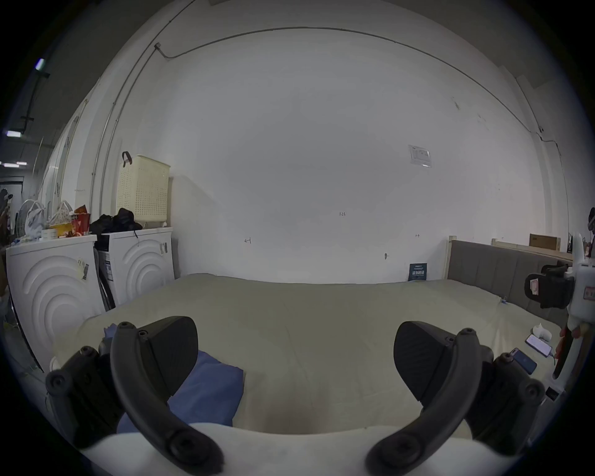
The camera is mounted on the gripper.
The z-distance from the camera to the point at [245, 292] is 91 cm.
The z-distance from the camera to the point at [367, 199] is 112 cm.
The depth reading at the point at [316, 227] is 115 cm.
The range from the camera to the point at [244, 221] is 117 cm.
